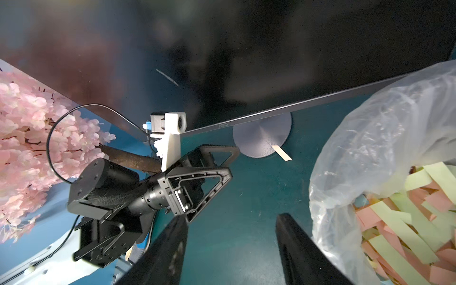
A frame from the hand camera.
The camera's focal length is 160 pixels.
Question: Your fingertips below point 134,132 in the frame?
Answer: Yes

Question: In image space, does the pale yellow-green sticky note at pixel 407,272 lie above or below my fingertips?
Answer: Below

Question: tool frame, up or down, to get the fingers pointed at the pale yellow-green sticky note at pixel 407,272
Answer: Down

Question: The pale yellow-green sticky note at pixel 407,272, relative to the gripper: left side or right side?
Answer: Right

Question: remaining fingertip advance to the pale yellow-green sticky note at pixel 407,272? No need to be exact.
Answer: 0.05 metres

